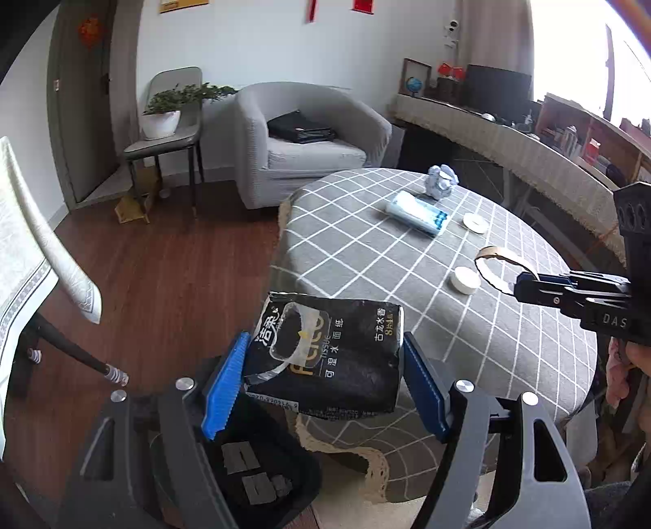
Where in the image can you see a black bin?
(260, 484)

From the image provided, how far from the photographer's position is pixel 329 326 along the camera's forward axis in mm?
112

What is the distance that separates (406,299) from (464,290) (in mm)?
67

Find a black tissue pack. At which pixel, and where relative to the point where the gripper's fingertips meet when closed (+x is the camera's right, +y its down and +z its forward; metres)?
[325, 354], offset (0.001, 0.001, -0.027)

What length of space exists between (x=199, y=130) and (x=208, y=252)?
2.256 ft

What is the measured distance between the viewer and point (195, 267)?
91.0cm

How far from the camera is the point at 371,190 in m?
0.354

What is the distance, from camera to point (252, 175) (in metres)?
0.958

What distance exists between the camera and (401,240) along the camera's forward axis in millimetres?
265

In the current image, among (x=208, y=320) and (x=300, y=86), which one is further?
(x=300, y=86)

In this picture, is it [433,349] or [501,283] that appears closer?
[433,349]

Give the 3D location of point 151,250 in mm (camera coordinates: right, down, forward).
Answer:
(-797, -91, 960)

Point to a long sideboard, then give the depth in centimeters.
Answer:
(508, 147), 73.9 centimeters

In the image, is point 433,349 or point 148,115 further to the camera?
point 148,115

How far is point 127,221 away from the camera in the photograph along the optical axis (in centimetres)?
111.5

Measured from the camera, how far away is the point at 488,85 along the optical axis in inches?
40.03

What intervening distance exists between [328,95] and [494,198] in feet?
3.868

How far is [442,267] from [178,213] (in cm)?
137.1

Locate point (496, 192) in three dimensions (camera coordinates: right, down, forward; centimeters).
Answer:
(106.8, -47.9, 122.3)

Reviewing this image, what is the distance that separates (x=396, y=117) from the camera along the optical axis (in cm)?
145.8
